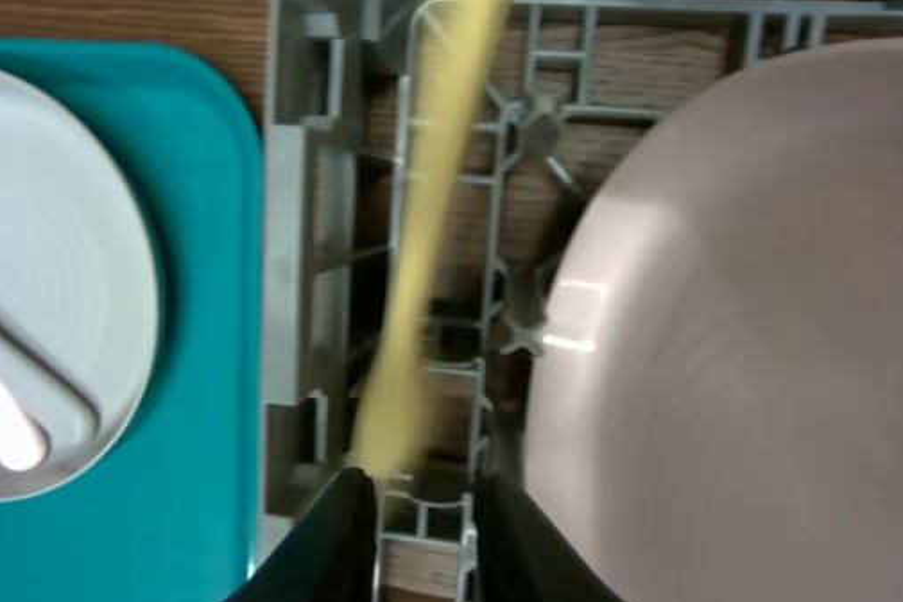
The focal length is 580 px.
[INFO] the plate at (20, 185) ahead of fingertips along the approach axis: 6.8 inches
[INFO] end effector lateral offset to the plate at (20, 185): Left 6.9 inches
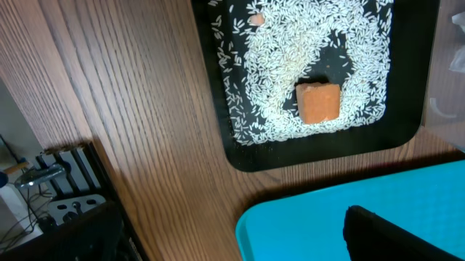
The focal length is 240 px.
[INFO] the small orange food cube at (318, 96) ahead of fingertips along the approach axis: 5.6 inches
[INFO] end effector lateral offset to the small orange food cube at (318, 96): Right 3.2 inches
